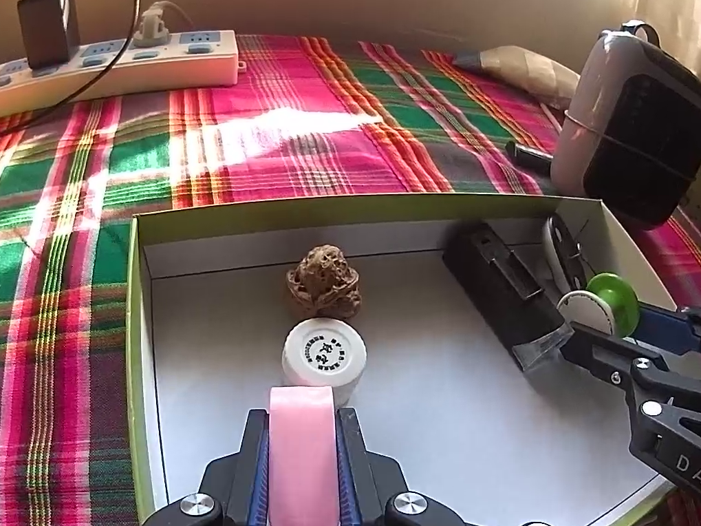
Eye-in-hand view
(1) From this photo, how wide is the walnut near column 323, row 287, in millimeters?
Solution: 23 millimeters
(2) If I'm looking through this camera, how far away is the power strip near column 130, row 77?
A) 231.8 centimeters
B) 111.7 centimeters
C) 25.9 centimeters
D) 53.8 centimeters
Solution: C) 25.9 centimeters
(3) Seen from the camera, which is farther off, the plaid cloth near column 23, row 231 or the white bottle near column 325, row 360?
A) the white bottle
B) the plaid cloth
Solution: B) the plaid cloth
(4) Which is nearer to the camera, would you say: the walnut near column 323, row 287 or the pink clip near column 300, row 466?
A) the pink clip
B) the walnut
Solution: A) the pink clip
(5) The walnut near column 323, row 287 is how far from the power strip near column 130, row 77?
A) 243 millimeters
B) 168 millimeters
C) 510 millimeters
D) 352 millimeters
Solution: A) 243 millimeters
